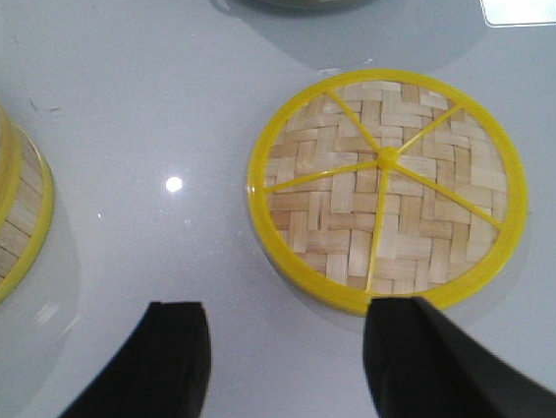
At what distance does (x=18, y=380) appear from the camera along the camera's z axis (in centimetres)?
35.7

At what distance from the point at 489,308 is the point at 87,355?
30.1cm

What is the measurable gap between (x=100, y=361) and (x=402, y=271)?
23.1 centimetres

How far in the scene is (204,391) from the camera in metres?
0.111

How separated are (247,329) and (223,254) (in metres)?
0.064

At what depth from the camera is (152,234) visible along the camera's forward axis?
40.2 cm

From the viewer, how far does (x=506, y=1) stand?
494 millimetres

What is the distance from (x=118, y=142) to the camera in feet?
1.450

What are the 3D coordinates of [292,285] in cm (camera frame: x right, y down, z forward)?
(1.1, 6.0, 37.9)

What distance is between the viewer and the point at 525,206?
377mm

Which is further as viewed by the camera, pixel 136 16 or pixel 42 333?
pixel 136 16

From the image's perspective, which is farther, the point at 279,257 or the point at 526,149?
the point at 526,149

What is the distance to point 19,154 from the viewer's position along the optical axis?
0.376 m

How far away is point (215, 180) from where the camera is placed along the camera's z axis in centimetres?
42.2

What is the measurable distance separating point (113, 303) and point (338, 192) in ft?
0.639

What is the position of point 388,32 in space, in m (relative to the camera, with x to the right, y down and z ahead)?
(0.110, -0.175, 0.485)

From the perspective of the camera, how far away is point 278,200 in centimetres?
38.4

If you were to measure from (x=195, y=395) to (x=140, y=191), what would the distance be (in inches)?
13.46

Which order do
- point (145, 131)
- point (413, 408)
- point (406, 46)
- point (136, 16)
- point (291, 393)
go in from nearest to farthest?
point (413, 408), point (291, 393), point (145, 131), point (406, 46), point (136, 16)

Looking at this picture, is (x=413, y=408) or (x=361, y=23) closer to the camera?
(x=413, y=408)

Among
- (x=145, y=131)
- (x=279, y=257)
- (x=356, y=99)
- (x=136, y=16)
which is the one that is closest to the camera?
(x=279, y=257)

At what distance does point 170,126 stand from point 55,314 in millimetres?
187

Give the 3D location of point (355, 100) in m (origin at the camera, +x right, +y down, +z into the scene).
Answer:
(0.066, -0.093, 0.416)
